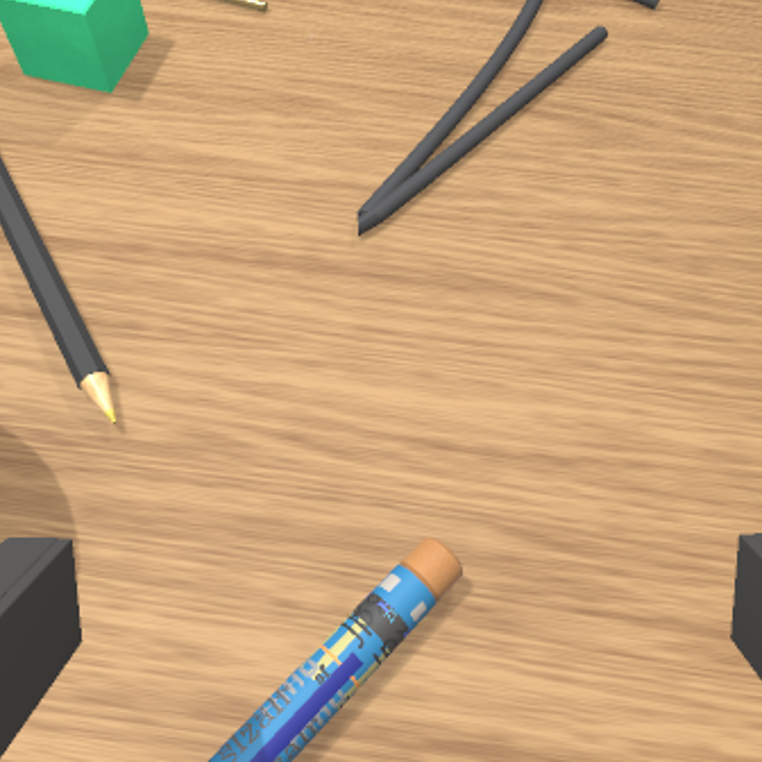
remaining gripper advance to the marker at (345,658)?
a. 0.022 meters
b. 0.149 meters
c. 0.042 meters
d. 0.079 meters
c.
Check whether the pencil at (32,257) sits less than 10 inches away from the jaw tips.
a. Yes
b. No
a.
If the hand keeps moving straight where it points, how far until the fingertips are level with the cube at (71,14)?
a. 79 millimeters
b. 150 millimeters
b.
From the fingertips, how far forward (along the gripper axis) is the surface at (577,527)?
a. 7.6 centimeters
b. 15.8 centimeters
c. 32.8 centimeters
a.
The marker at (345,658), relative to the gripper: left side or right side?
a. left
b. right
a.
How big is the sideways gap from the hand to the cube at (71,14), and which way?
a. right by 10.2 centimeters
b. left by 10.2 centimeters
b.
